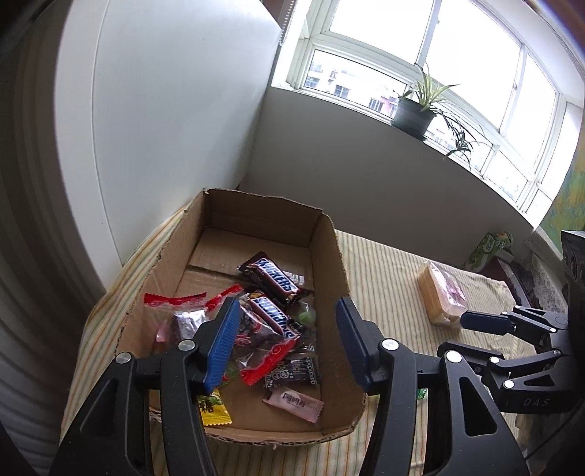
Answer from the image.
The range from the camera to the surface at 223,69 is 27.6 cm.
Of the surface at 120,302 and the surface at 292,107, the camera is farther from the surface at 292,107.
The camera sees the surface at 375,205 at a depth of 77.3 cm.
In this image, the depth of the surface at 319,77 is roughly 110.8 cm.
